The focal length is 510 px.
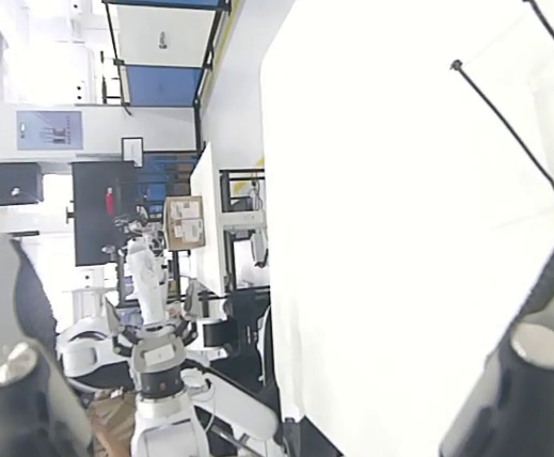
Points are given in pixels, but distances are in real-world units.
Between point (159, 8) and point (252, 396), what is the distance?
122.00 inches

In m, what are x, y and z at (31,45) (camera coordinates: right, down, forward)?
(-2.898, -2.216, 5.673)

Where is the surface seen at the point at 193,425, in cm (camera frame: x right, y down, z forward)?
(-10.9, 27.0, 67.4)

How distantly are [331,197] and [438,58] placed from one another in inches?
9.38

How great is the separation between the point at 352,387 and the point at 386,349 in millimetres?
106

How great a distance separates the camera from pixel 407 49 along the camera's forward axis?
381mm

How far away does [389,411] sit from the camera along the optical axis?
0.449 metres

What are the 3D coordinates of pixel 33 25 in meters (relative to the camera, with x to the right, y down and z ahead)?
(-2.877, -2.462, 5.671)

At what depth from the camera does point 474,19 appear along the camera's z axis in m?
0.304

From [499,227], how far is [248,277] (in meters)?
2.939

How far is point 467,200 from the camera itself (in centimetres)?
32.4

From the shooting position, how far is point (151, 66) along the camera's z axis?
15.066 ft

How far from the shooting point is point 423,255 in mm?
380

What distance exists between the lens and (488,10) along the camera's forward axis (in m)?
0.291

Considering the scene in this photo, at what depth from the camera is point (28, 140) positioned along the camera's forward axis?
4.941m

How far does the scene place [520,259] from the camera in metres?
0.279

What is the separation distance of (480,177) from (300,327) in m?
0.446
